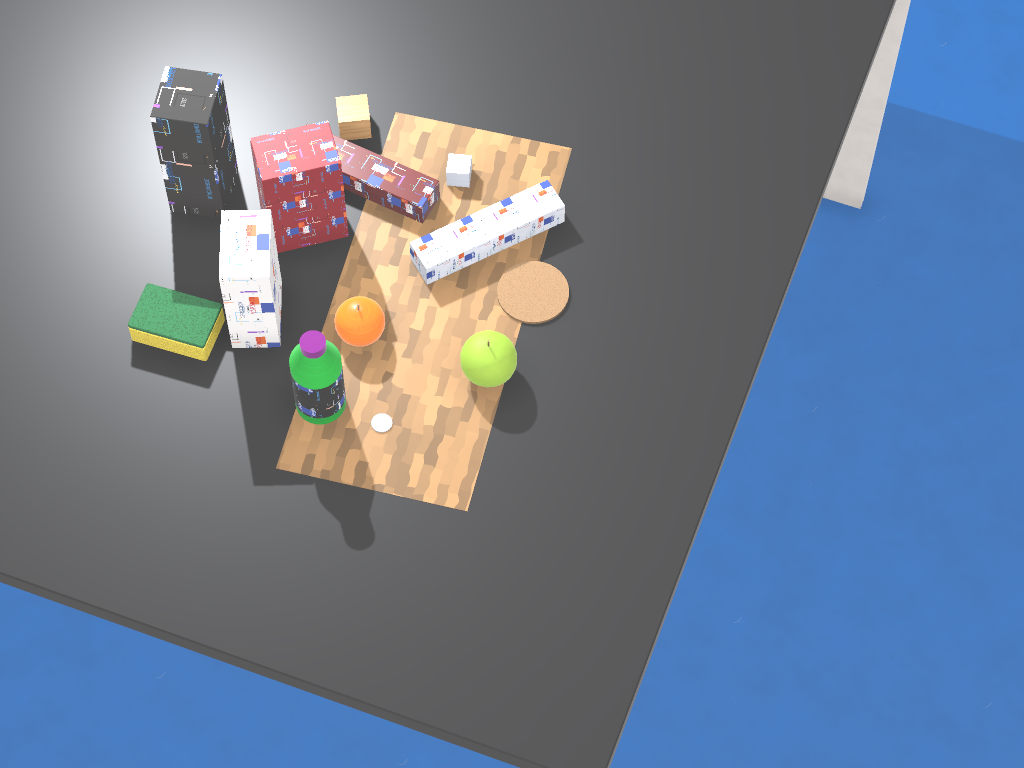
Let me check the distance from the box near 194,141 to the coaster near 533,292. No need to be exact. Write numbers in words.
=> Forty-five centimetres
What's the distance from my viewpoint to the box near 194,141? No need to be exact. Write numbers in words.
=> Two hundred eighty centimetres
For this image, is the camera closer to the coaster near 533,292 or not, when compared with point 924,302? Reply YES or NO.
=> YES
From the camera, how far is point 953,215? No need to be exact. Write numbers in words.
=> Three hundred sixty-nine centimetres
Roughly how far is point 194,189 from point 166,442 in the actual scene? No need to be exact. Write numbers in words.
=> Thirty-three centimetres
is point 286,178 closer than 200 centimetres to the camera
Reply YES or NO.
=> NO
Would you say point 194,189 lies more than 700 centimetres from where the camera is? Reply YES or NO.
=> NO
Could you estimate how far point 665,141 is from the camera? No need to be exact. Write numbers in words.
=> Three hundred centimetres
